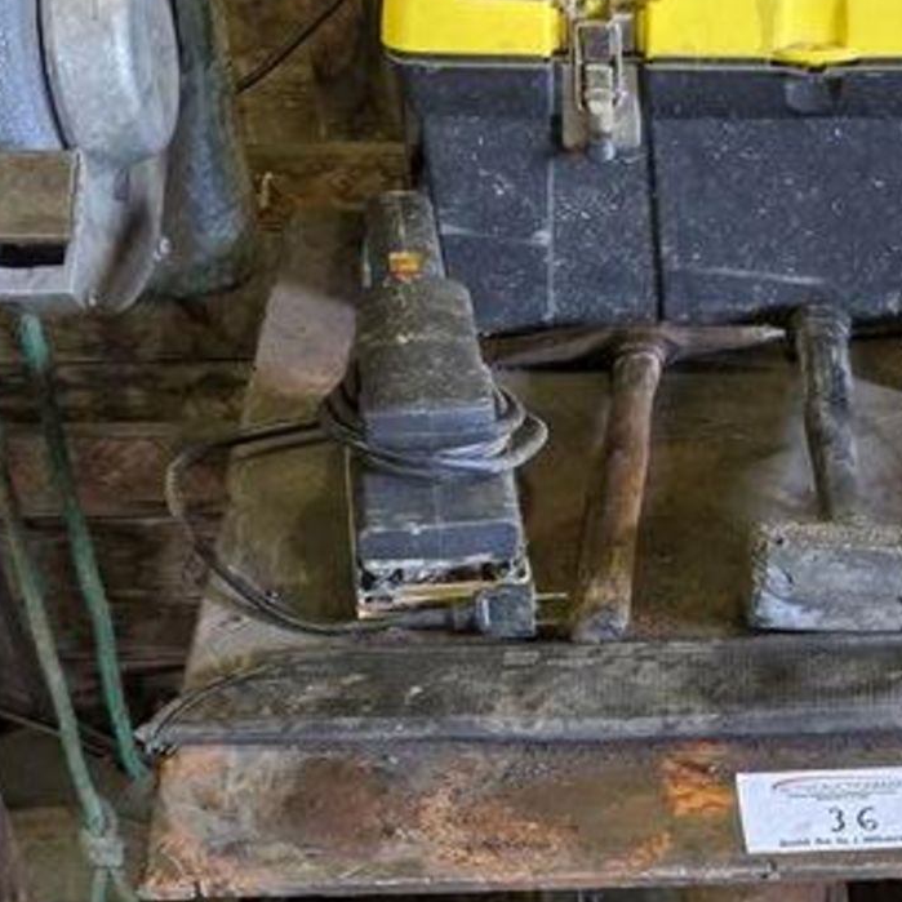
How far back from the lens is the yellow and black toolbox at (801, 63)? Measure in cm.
Roughly 160.0 cm.

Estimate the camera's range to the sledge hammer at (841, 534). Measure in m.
Roughly 1.471 m.

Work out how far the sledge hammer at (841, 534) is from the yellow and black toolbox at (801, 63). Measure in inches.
Roughly 12.3 in.

